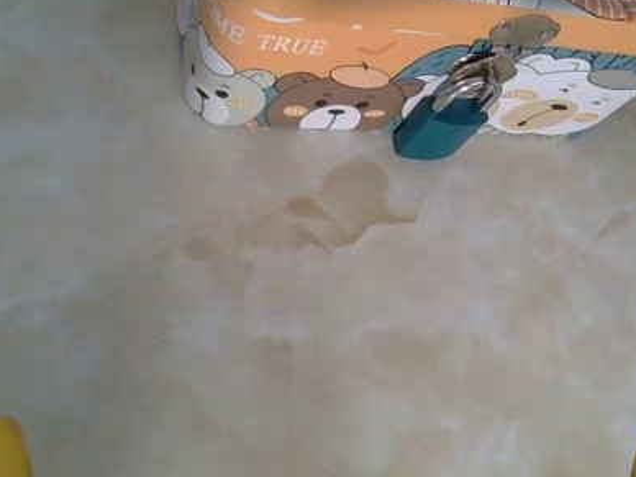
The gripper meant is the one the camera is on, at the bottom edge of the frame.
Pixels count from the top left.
if the hand moves 80 mm straight ahead, does it still fall short of the padlock at (x=443, y=118)
Answer yes or no.
yes
Suppose you drive the end effector forward by 270 mm. Would you still come up short of the orange bear-printed box at (x=304, y=43)? Answer yes or no.
no
Operator question: how far should I jog the arm left/right and up/down to center on the padlock at (x=443, y=118) in mm? Just the number. Positive means right and down.
37, -9
